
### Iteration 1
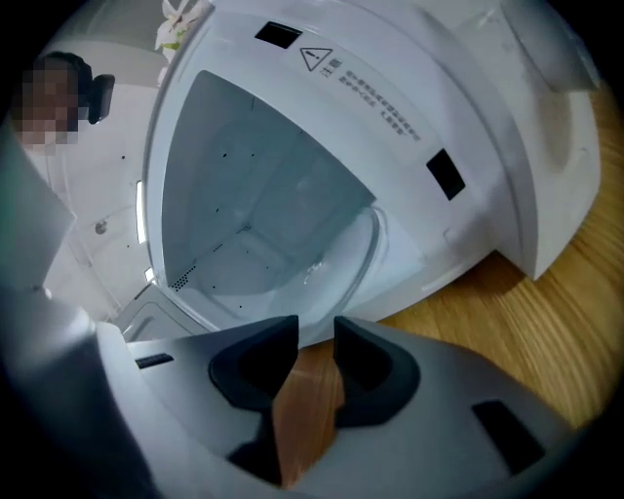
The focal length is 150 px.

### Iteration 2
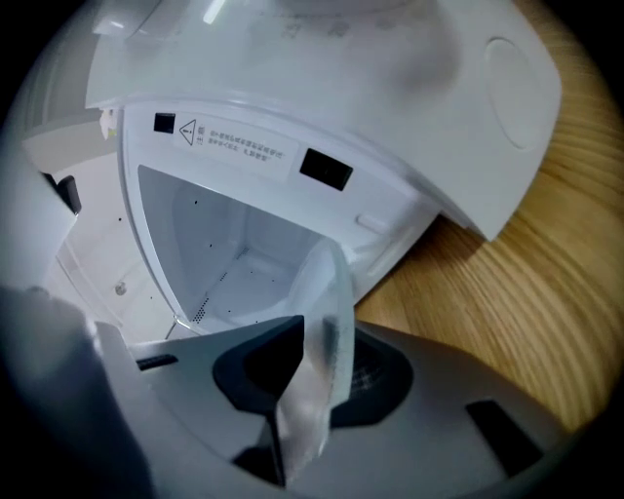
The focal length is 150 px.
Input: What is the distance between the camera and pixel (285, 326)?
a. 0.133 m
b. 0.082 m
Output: b.
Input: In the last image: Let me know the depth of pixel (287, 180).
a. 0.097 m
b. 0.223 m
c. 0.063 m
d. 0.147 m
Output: c.
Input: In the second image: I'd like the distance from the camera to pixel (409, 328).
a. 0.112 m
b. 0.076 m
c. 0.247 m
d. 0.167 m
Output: b.
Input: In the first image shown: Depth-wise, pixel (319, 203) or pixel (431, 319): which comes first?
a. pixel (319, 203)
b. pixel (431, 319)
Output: b.
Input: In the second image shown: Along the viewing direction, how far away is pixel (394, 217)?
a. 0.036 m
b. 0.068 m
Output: b.
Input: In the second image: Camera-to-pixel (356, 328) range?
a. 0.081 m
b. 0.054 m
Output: a.
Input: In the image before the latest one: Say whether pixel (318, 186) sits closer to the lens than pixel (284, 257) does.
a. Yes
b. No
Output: a.
